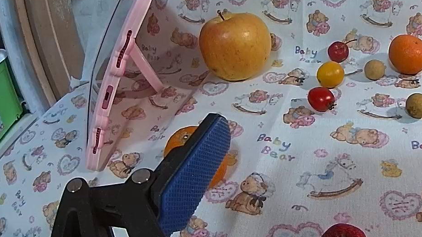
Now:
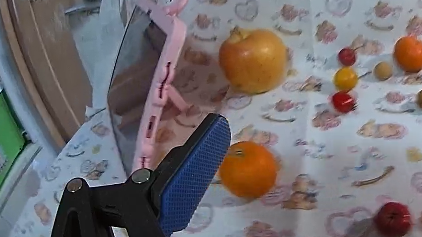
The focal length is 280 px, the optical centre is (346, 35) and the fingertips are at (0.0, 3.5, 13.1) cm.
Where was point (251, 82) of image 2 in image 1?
[227, 68]
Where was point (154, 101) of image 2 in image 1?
[111, 70]
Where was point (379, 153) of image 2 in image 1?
[350, 162]
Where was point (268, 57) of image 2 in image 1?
[247, 43]
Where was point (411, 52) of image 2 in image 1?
[408, 51]
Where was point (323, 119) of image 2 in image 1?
[296, 116]
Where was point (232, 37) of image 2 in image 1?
[215, 18]
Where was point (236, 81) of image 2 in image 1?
[213, 65]
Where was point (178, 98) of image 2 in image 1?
[153, 77]
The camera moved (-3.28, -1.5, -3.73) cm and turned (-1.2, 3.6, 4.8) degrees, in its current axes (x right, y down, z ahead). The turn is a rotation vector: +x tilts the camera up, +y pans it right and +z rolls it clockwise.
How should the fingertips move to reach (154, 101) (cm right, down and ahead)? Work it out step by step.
In image 1: (111, 70)
Lens distortion: too large to triangulate
Depth ~ 18.7 cm
Right of the camera ~ -15.9 cm
Down from the camera ~ 5.4 cm
From the fingertips = (right, down, depth) - fingertips = (-15.9, 5.4, 18.7) - (0.0, 3.5, 13.1) = (-15.9, 1.9, 5.6) cm
If I closed now, would that point be between the fingertips? no
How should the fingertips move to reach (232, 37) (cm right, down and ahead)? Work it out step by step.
In image 1: (215, 18)
Lens distortion: too large to triangulate
Depth ~ 32.9 cm
Right of the camera ~ -14.2 cm
Down from the camera ~ 0.2 cm
From the fingertips = (right, down, depth) - fingertips = (-14.2, 0.2, 32.9) - (0.0, 3.5, 13.1) = (-14.2, -3.3, 19.8) cm
If I closed now, would that point be between the fingertips? no
